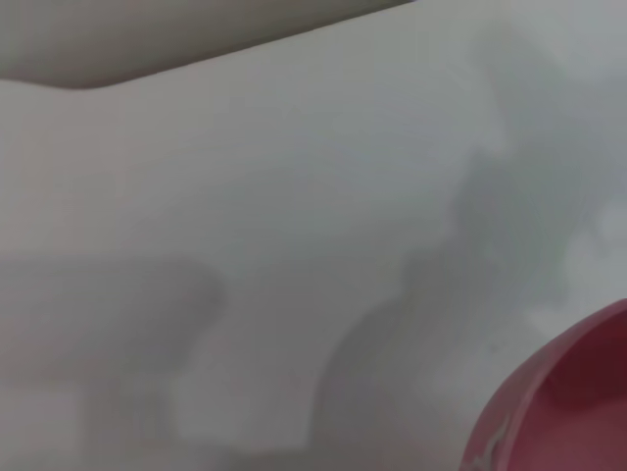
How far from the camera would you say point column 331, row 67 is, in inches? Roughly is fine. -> 14 in
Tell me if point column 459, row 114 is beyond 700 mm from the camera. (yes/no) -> no
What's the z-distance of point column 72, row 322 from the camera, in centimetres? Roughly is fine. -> 25 cm
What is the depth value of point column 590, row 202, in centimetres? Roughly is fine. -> 36 cm
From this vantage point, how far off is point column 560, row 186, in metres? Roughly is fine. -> 0.36 m
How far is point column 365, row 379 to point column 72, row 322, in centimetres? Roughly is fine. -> 13 cm
